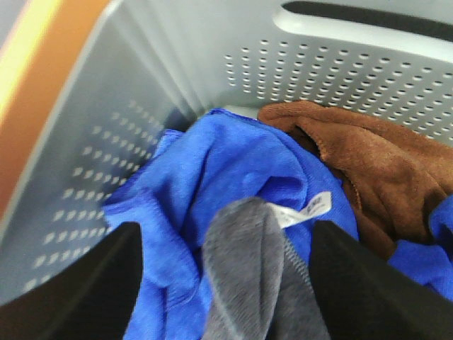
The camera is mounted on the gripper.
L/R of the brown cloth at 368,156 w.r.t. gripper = right
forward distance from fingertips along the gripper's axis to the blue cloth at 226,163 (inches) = 3.8
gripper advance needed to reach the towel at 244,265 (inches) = 1.1
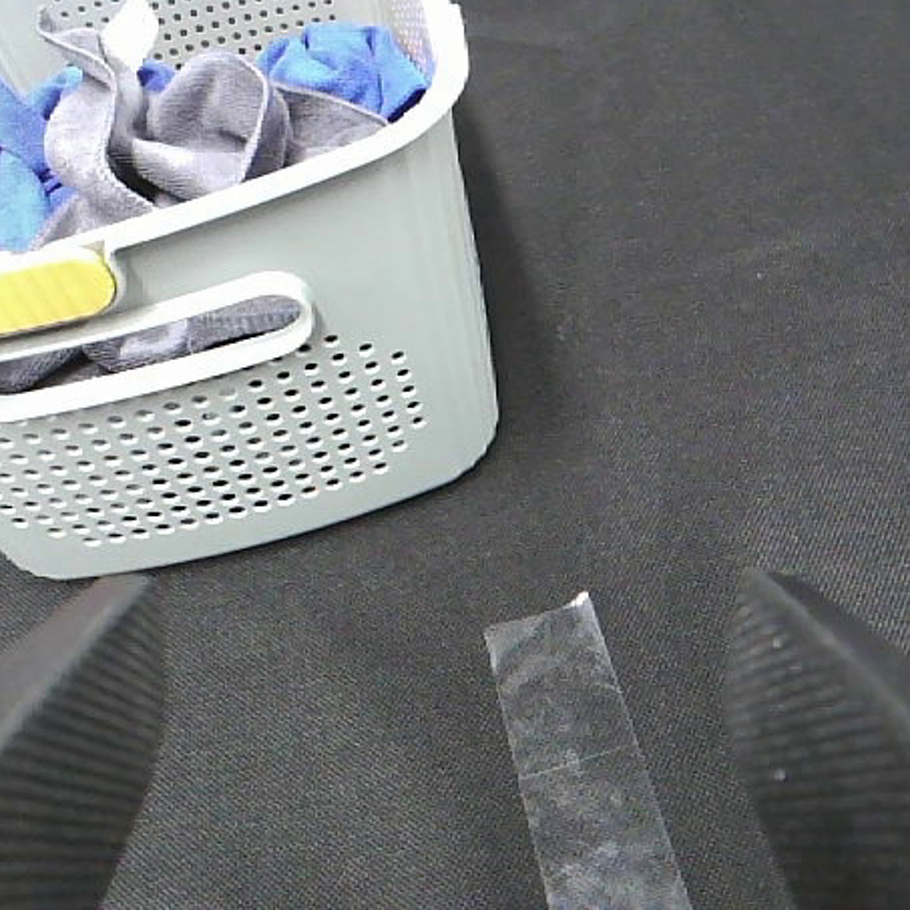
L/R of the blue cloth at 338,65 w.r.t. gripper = left
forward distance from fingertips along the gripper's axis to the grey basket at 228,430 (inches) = 9.2
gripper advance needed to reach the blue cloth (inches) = 17.2
